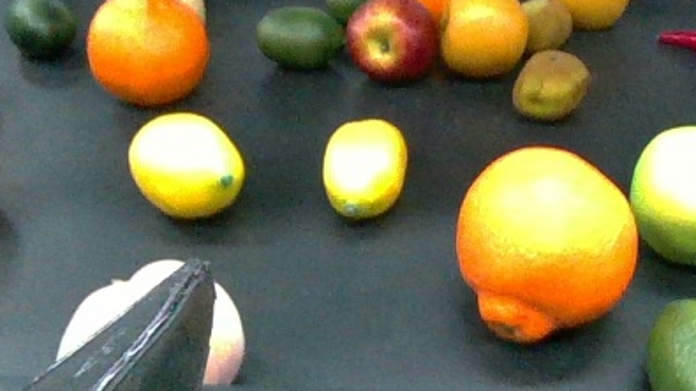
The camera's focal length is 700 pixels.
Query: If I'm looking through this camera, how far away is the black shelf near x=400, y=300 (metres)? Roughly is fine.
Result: 0.42 metres
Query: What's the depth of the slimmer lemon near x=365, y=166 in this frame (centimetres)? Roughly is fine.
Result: 47 centimetres
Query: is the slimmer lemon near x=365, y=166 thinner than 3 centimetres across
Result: nope
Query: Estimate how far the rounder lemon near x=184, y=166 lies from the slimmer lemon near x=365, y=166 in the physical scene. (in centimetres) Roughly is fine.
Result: 12 centimetres
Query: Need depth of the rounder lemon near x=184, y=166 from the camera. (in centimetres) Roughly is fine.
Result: 45 centimetres
